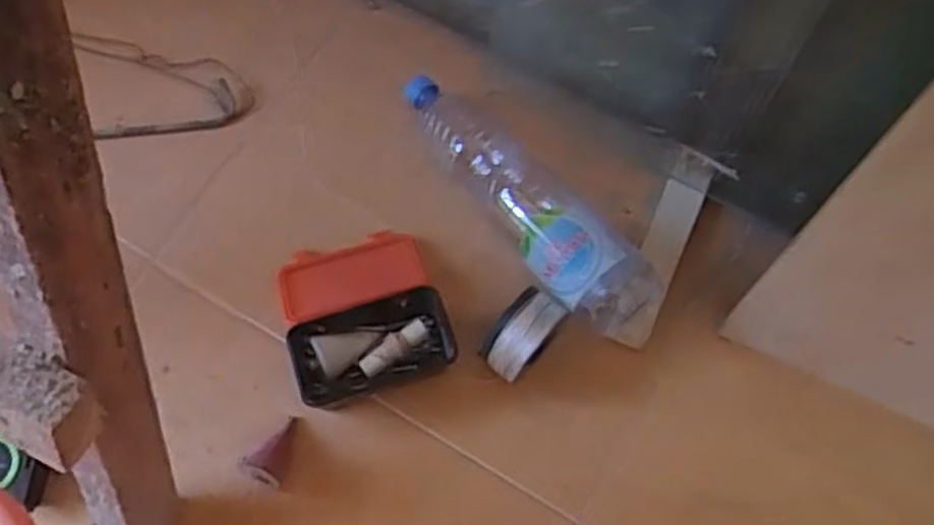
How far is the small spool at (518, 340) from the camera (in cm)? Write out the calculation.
Edges: (550, 295), (493, 371)
Physical size ≈ 9.0 cm
Size in pixels = √((550 − 493)² + (371 − 295)²) = 95 px
Focal length ≈ 810 px
Distance from the camera = focal length × physical size / size in pixels = 810 × 9.0 / 95 = 76.7 cm
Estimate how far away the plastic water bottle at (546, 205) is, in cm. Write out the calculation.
Edges: (403, 90), (643, 307)
Physical size ≈ 32.4 cm
Size in pixels = √((643 − 403)² + (307 − 90)²) = 324 px
Distance from the camera = focal length × physical size / size in pixels = 810 × 32.4 / 324 = 81.0 cm
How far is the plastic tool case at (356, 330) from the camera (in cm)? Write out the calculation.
Edges: (286, 345), (440, 294)
Physical size ≈ 15.8 cm
Size in pixels = √((440 − 286)² + (345 − 294)²) = 162 px
Distance from the camera = focal length × physical size / size in pixels = 810 × 15.8 / 162 = 79.0 cm
